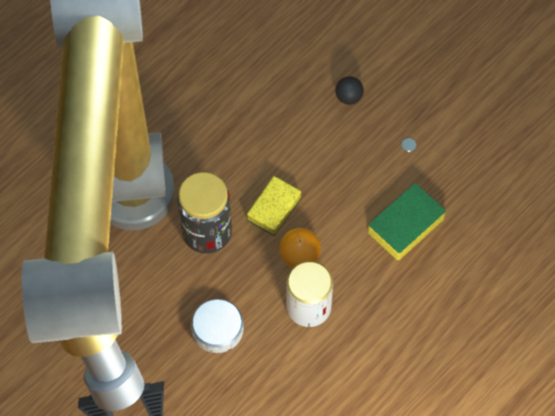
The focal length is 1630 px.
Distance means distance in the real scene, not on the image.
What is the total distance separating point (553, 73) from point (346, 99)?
37.7 centimetres

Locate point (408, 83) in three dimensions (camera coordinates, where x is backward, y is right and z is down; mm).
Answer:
(-2879, 232, -219)

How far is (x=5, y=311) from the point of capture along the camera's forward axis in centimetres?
270.0

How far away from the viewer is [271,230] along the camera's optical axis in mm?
2736

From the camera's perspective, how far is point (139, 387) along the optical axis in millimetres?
2200

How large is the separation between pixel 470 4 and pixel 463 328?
2.054 feet

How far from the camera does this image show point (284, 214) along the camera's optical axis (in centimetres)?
274.0

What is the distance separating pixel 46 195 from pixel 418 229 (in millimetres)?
636

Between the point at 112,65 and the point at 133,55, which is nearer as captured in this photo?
the point at 112,65

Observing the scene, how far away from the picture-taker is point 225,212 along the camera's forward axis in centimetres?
263.7

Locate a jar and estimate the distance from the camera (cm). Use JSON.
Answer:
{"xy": [205, 212], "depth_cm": 260.8}

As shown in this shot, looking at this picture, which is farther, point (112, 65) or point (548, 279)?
point (548, 279)

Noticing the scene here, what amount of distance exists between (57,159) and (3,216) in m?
0.670

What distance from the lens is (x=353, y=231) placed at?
2758 millimetres

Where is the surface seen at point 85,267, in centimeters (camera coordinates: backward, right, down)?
(-206.7, -24.3, 7.5)

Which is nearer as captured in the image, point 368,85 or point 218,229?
point 218,229

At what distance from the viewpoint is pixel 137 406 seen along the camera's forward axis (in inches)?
103.52

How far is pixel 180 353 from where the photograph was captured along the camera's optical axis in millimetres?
2667
